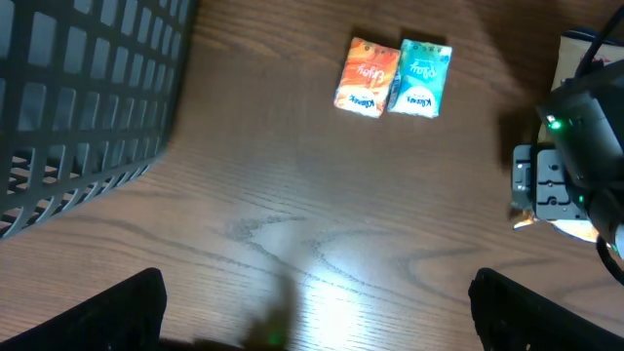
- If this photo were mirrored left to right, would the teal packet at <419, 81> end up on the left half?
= yes
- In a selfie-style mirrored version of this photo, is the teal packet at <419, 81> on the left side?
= yes
